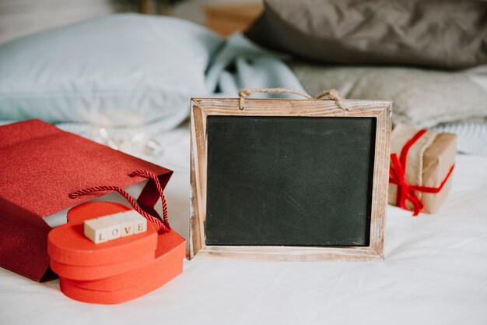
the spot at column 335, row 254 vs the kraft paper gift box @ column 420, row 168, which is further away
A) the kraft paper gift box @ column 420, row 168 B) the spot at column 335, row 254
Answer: A)
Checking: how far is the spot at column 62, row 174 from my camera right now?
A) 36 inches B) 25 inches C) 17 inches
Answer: A)
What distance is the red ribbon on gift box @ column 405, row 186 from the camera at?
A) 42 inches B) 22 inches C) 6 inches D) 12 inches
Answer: A)
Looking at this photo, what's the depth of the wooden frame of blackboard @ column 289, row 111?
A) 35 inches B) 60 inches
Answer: A)
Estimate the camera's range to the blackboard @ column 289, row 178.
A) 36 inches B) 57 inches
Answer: A)
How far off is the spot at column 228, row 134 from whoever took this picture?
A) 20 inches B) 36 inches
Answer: B)
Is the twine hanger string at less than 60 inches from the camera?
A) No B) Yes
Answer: B)
